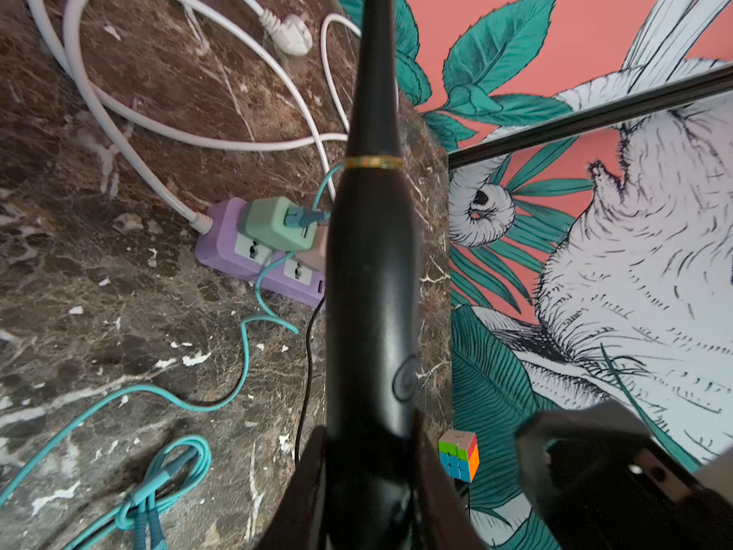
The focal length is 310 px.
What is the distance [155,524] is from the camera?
19.8 centimetres

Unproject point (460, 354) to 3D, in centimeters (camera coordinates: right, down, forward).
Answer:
(22.6, 17.9, 74.5)

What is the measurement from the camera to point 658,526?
142 millimetres

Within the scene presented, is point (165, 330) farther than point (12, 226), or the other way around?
point (165, 330)

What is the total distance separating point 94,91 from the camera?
7.53 inches

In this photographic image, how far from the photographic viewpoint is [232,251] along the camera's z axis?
23.5 cm

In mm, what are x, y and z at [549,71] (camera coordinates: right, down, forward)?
(352, -367, 581)

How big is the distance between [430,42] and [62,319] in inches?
24.16

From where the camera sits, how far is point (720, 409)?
49.3cm

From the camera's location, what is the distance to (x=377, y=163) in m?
0.067

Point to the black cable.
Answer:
(309, 378)

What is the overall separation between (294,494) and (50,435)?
198 millimetres

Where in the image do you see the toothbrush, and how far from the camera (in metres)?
(373,295), 0.067 metres

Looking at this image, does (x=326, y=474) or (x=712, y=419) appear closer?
(x=326, y=474)

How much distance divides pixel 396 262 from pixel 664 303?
0.725 m

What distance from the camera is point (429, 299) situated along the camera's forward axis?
1.999 feet

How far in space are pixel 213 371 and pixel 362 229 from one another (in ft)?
0.765

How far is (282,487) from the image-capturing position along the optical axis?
0.294 meters

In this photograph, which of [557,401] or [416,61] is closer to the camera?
[416,61]
